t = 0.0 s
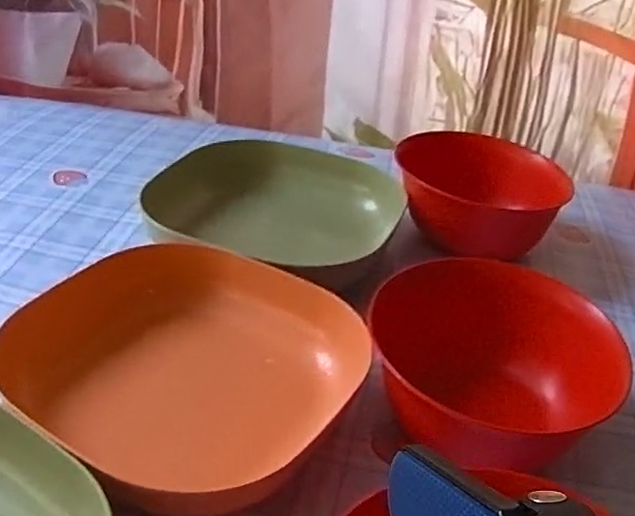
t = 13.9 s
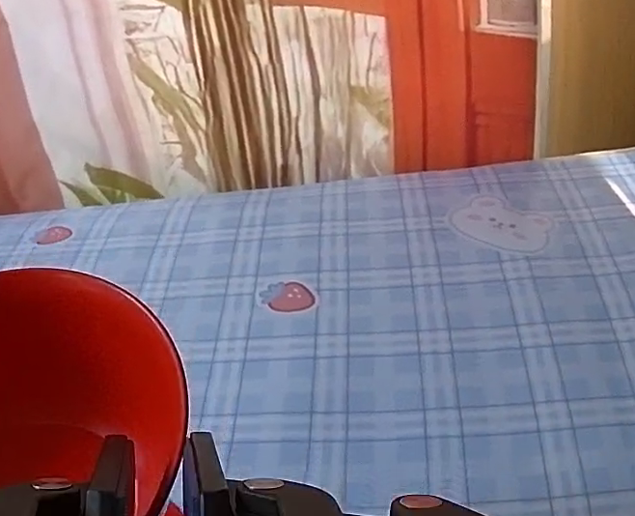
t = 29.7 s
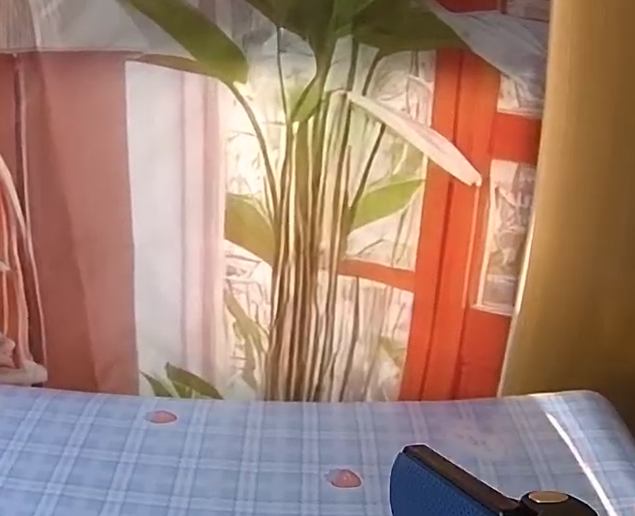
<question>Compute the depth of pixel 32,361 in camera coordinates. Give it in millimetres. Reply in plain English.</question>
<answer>Looks like 776 mm.</answer>
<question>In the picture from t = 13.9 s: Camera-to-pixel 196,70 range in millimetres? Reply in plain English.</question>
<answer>515 mm from the camera.</answer>
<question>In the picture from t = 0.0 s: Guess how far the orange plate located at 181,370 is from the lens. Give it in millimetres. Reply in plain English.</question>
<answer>Estimated at 328 mm.</answer>
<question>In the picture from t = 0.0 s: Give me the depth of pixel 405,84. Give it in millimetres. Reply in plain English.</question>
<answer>I'd say 667 mm.</answer>
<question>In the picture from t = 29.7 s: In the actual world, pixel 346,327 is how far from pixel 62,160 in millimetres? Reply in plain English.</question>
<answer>Roughly 331 mm.</answer>
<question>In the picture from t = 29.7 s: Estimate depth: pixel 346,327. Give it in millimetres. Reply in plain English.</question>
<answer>Roughly 736 mm from the viewpoint.</answer>
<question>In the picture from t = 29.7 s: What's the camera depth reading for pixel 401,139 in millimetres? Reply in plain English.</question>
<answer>About 663 mm from the camera.</answer>
